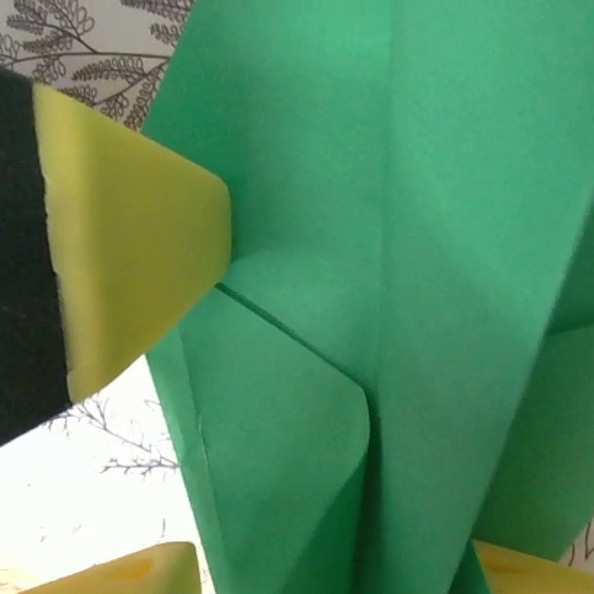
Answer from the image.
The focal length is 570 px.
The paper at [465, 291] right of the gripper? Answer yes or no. yes
